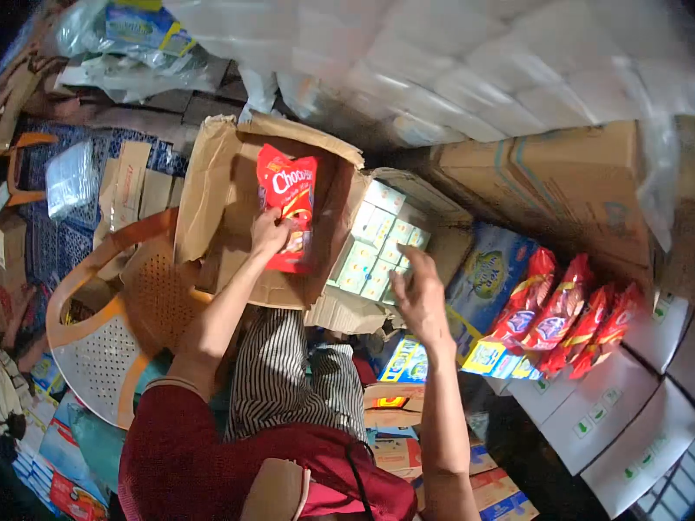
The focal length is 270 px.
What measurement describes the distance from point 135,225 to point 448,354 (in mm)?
924

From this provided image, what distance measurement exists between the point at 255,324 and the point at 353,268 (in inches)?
12.27

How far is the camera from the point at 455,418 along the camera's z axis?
0.943 ft

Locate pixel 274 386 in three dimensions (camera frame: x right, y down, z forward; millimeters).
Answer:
(-145, 243, 466)

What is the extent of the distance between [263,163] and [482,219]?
0.578m

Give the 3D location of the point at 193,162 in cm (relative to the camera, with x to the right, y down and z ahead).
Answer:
(-30.4, -19.0, 43.6)

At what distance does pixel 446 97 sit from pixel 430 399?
42.8 centimetres

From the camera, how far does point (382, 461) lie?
107.0cm

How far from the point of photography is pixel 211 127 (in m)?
0.418

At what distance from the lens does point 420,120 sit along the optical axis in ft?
1.447

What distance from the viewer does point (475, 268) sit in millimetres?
684

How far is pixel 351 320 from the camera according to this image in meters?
0.782

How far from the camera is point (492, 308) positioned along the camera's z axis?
589 mm

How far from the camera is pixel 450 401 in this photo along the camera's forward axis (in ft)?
0.967

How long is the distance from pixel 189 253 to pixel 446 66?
610mm

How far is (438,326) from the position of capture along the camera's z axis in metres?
0.319

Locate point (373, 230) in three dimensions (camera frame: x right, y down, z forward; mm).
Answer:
(77, -90, 805)
